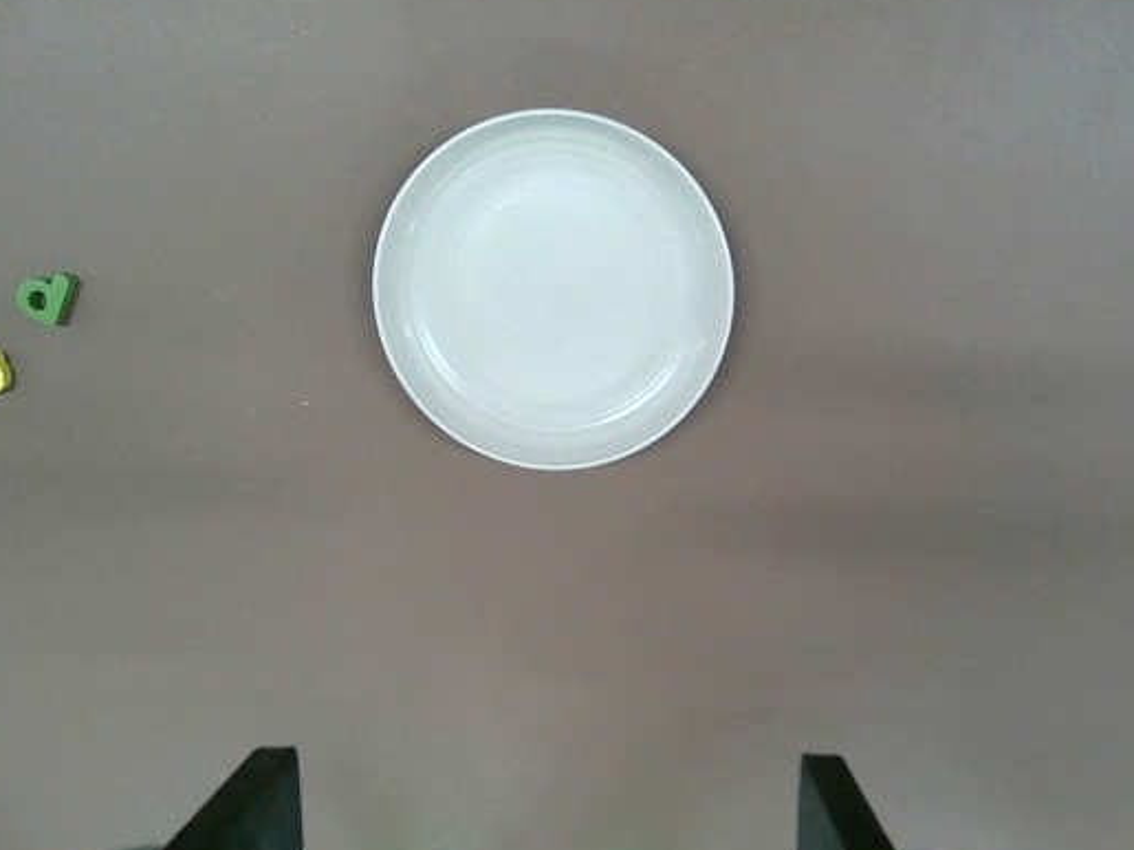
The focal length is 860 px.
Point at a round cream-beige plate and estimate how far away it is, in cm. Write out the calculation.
Location: (553, 287)
Edge pixels: (373, 289), (734, 289)
Size in pixels = 734 - 373 = 361 px
Physical size ≈ 19.8 cm
Distance = focal length × physical size / size in pixels = 860 × 19.8 / 361 = 47.2 cm
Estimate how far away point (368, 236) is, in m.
0.477
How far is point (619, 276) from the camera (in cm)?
48.0
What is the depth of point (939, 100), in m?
0.453
